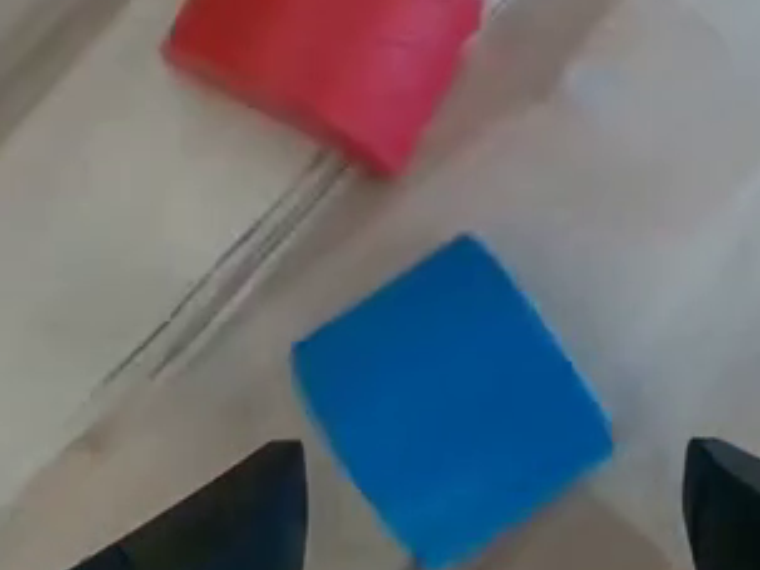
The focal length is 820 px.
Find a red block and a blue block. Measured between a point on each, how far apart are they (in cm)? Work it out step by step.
Red block: pixel (329, 16), depth ≈ 10.8 cm
Blue block: pixel (447, 395), depth ≈ 10.5 cm
Offset in the image plane ≈ 5.2 cm
Depth offset = 10.8 - 10.5 = 0.3 cm
Distance = sqrt(offset in the image plane^2 + depth offset^2) = sqrt(5.2^2 + 0.3^2) = 5.2 cm
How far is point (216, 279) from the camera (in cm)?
12.6
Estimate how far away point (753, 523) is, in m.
0.086
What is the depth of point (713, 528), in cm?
9.6
